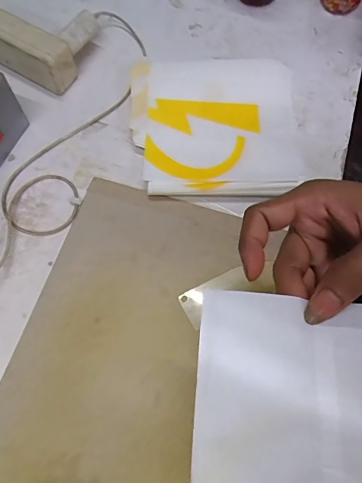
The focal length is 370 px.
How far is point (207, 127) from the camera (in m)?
0.444
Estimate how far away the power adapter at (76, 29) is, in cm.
46.8
